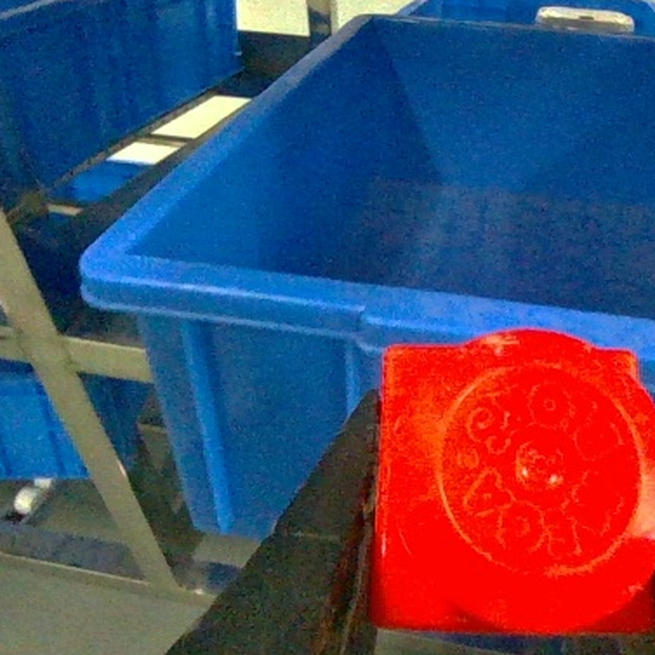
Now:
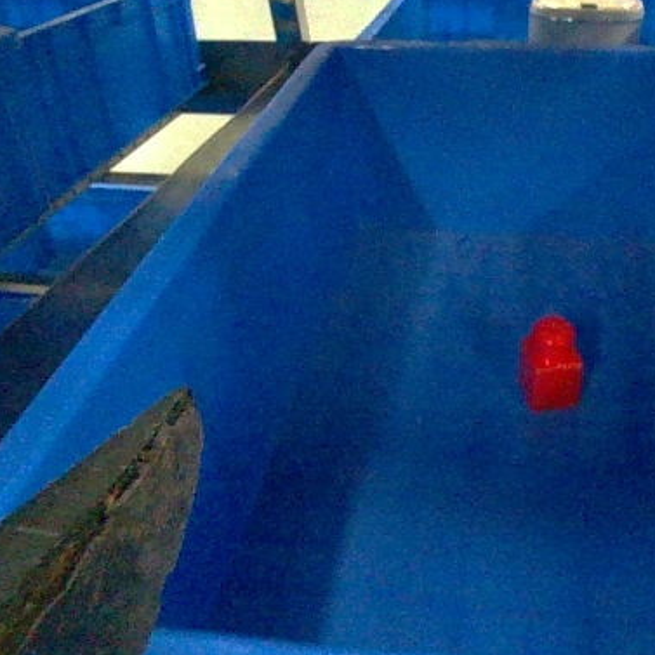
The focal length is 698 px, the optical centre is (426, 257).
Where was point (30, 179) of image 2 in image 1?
[94, 118]
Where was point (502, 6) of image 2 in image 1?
[512, 18]
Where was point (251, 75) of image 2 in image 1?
[280, 65]
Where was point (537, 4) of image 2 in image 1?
[542, 14]
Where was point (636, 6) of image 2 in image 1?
[628, 21]
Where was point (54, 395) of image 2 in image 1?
[178, 174]
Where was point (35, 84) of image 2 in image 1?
[107, 37]
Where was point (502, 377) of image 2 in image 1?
[490, 285]
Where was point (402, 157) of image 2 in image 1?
[417, 116]
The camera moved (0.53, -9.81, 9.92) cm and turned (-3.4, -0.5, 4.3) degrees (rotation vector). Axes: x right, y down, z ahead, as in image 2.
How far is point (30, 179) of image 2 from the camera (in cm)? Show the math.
Same point in image 1: (94, 118)
Lens distortion: small
Corrected for the turn = (94, 118) rotated by (3.4, 0.5, -4.3) degrees = (86, 101)
Parallax in y = 101 - 179 = -78 px
Pixels from centre = 101 - 257 = -156 px
Depth = (focal length * move down - pixels from centre * move ahead) / parallax = (698 * (-9.81) - (-156) * 9.92) / (-78) = (-6847.38 - (-1547.52)) / (-78) = -5299.86 / (-78) = 67.9 cm
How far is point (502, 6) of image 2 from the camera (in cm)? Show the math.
Same point in image 1: (512, 18)
Lens distortion: small
Corrected for the turn = (512, 18) rotated by (3.4, 0.5, -4.3) degrees = (500, -36)
Parallax in y = -36 - 6 = -42 px
Pixels from centre = -36 - 257 = -293 px
Depth = (focal length * move down - pixels from centre * move ahead) / parallax = (698 * (-9.81) - (-293) * 9.92) / (-42) = (-6847.38 - (-2906.56)) / (-42) = -3940.82 / (-42) = 93.8 cm
